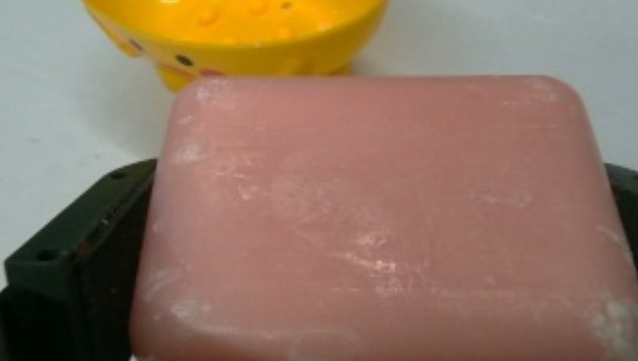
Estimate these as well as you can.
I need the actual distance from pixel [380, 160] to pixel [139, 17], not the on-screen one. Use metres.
0.156 m
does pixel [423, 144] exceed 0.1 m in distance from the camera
No
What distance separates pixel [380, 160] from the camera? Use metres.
0.076 m
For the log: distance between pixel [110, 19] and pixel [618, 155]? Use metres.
0.172 m
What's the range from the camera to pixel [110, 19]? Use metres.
0.158 m
